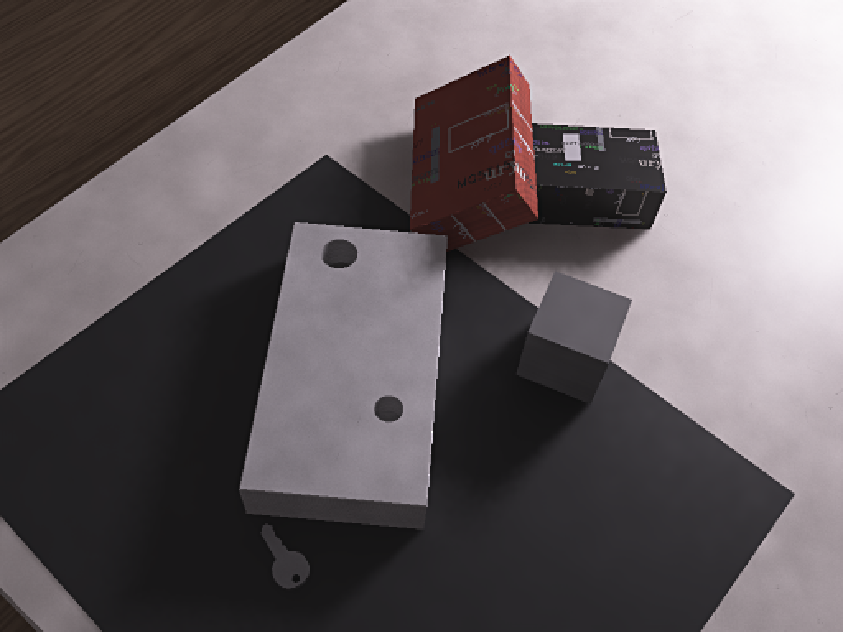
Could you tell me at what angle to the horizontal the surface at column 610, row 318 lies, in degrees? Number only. 0
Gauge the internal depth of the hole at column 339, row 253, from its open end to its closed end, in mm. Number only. 23
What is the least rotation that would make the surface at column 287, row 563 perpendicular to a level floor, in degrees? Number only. 89
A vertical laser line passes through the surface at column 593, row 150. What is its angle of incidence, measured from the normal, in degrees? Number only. 0
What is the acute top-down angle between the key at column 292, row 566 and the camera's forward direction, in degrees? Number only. 29
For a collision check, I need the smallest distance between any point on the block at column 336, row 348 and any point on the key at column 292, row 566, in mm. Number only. 6
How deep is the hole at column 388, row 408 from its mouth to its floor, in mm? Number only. 18
